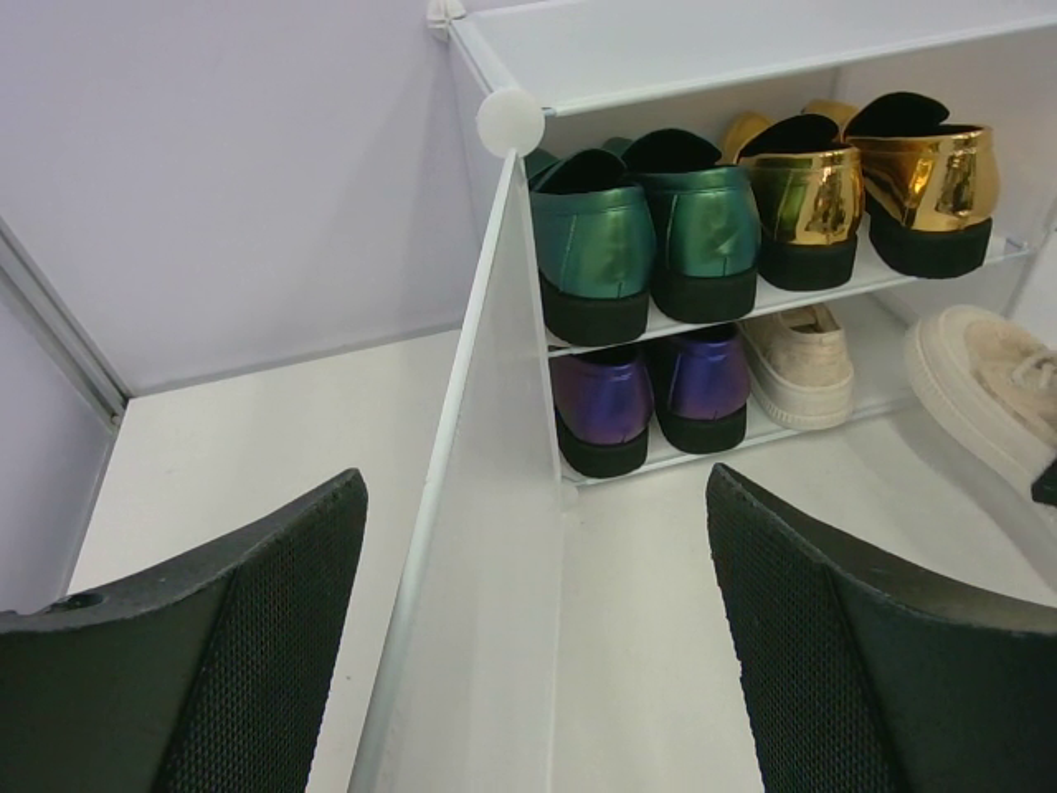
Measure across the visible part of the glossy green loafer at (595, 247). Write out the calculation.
True size ≈ 14.6 cm
Edges: (584, 150), (606, 344)
Size in the image = √((606 − 584)² + (344 − 150)²) = 195 px
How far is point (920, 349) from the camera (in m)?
0.49
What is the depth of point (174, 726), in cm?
7.2
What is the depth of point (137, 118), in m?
0.56
